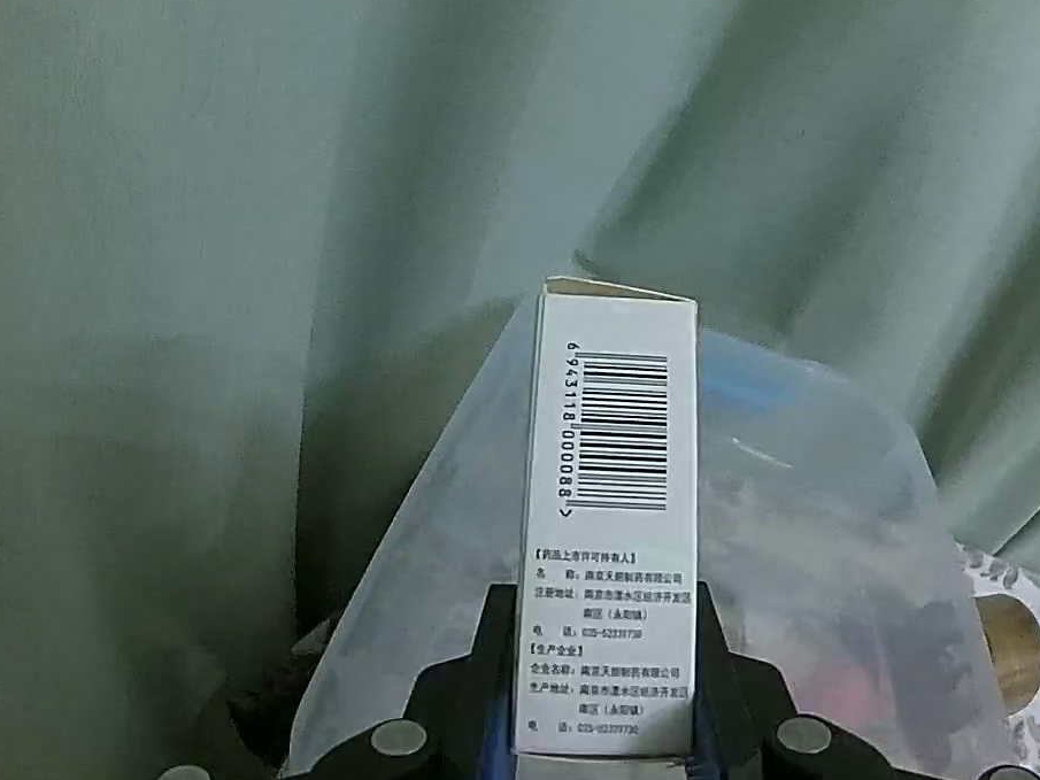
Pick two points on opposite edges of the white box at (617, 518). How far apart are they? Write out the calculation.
True span ≈ 2.3 cm
Endpoints: (525, 514), (695, 522)
Span in the image = √((695 − 525)² + (522 − 514)²) = 170 px
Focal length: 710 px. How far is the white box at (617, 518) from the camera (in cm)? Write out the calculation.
Depth = focal length × true span ÷ span in the image = 710 × 2.3 ÷ 170 = 9.6 cm
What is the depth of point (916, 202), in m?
0.368
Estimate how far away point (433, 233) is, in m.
0.377
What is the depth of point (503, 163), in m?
0.347
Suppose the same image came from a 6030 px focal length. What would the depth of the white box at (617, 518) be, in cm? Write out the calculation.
Depth = focal length × true span ÷ span in the image = 6030 × 2.3 ÷ 170 = 81.6 cm
